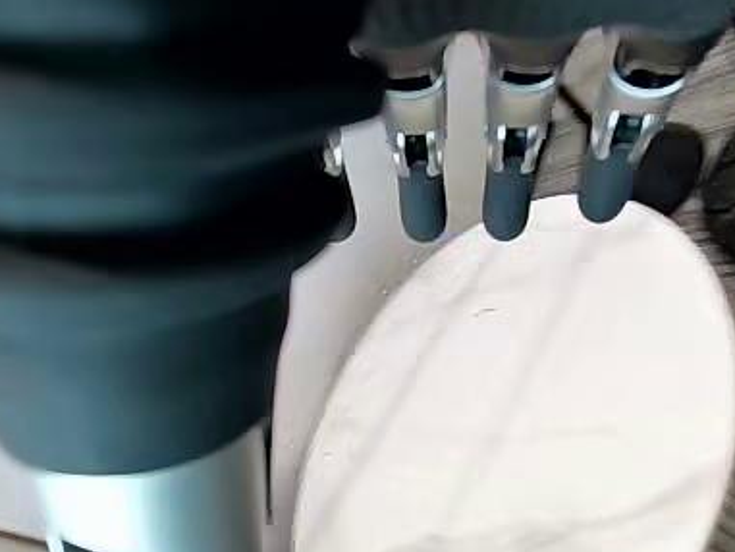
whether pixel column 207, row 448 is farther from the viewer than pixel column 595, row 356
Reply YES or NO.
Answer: NO.
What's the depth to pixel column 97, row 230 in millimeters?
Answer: 48 mm.
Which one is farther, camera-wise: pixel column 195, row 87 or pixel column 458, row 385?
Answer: Pixel column 458, row 385.
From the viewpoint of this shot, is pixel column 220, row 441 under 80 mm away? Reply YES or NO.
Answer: YES.
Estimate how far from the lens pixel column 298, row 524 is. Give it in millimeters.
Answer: 729 mm.
